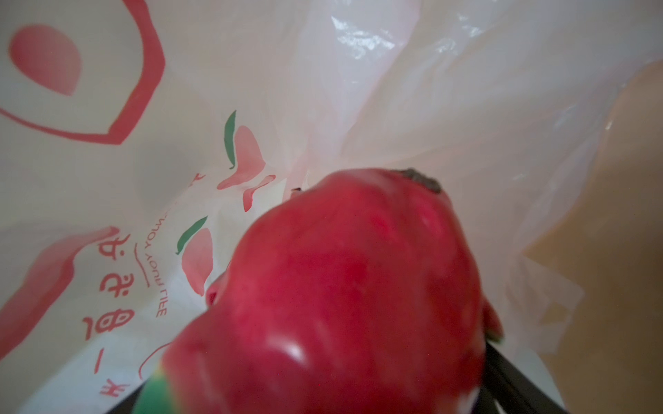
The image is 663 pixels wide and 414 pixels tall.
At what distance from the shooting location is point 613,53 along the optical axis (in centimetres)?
14.9

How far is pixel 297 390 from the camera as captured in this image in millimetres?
56

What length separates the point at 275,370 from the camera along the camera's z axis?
0.06 m

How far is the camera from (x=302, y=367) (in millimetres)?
58
